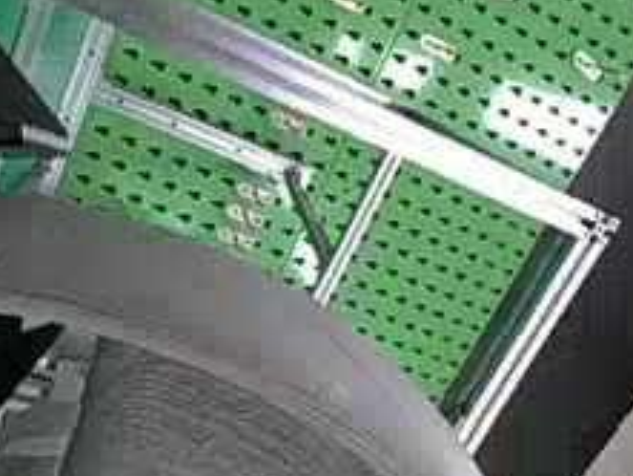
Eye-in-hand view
Prompt: Estimate depth: pixel column 279, row 270.
Response: 129 centimeters.

Prompt: Between pixel column 445, row 187 and pixel column 196, row 225, what's the distance?
Response: 51 centimeters.

Prompt: distance from camera to pixel column 445, row 187?
Response: 128 centimeters.

Prompt: From where this photo was taken, how far away is pixel column 519, row 35?
Response: 119 centimeters.

Prompt: Estimate the camera's range to pixel column 353, row 67.
Response: 116 centimeters.

